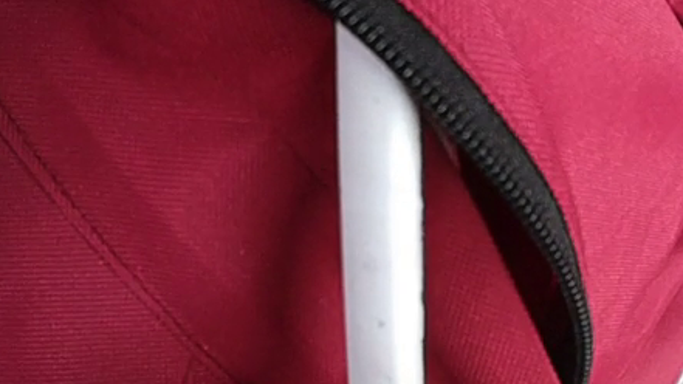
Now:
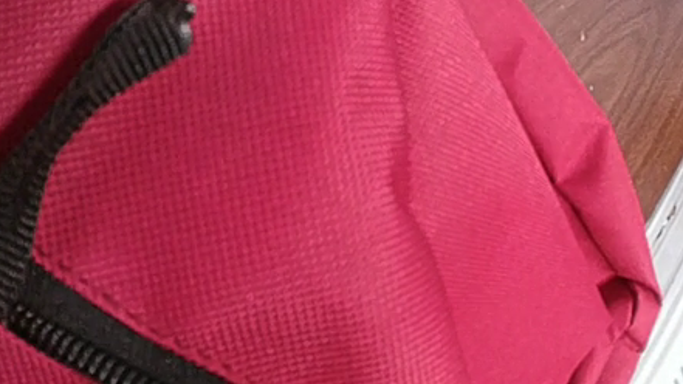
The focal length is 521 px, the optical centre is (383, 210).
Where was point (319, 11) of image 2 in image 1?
out of view
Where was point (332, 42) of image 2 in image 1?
out of view
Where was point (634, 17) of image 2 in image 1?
out of view
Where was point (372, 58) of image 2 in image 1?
out of view
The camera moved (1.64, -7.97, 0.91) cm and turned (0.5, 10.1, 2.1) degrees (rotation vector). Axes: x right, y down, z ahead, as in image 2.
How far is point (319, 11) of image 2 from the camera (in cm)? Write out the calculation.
In image 1: out of view, so can't triangulate
Depth by eye ≈ 8.2 cm
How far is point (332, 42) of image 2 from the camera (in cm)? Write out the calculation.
In image 1: out of view, so can't triangulate
Depth by eye ≈ 8.3 cm
